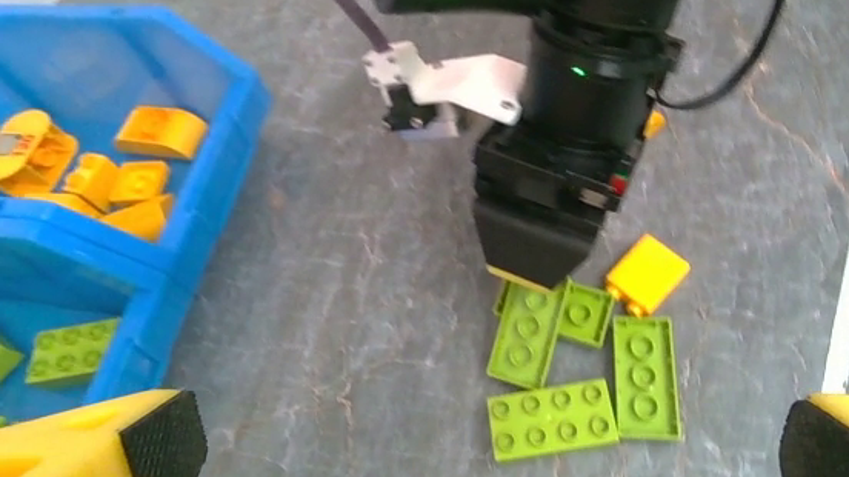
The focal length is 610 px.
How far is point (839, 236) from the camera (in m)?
0.36
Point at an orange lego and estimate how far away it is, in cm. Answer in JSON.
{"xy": [156, 131], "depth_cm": 43.9}
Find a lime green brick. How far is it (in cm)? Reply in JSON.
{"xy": [66, 356], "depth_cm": 35.5}
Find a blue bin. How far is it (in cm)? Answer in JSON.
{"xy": [83, 63], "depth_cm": 42.1}
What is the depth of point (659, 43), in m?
0.24
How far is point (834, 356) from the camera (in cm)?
32.9
